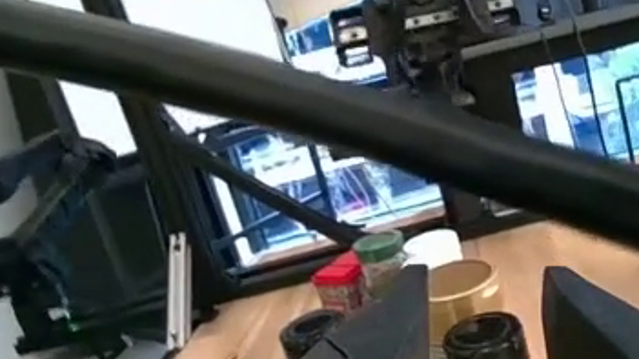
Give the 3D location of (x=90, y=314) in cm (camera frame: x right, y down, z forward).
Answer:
(-31.6, 19.1, 90.0)

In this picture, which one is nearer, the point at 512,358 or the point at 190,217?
the point at 512,358

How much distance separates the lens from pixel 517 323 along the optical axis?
303 mm

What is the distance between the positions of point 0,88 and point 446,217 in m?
2.647

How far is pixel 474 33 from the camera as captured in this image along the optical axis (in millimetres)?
541

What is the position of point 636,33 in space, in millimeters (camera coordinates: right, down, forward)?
(609, -284, 1051)

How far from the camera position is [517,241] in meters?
0.681

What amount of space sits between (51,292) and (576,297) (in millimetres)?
889

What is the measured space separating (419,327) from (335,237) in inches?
27.98

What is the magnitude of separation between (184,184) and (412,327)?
758 mm

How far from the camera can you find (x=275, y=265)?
0.839 meters

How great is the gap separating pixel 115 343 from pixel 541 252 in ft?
1.964

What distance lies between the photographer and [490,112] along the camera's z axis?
1.085m

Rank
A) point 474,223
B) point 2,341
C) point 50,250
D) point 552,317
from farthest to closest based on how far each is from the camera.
point 2,341 > point 50,250 > point 474,223 > point 552,317

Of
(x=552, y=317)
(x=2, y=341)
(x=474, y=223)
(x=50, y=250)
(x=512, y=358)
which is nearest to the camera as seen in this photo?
(x=552, y=317)

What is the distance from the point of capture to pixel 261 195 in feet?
2.639

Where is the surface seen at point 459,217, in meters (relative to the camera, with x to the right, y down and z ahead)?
(0.188, 0.051, 0.768)

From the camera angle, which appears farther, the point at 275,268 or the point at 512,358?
the point at 275,268

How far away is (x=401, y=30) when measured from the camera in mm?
541

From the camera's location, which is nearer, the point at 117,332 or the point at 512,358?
the point at 512,358

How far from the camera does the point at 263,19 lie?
2942 millimetres

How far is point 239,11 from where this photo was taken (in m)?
2.862

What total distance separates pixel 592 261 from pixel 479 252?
15.7 cm
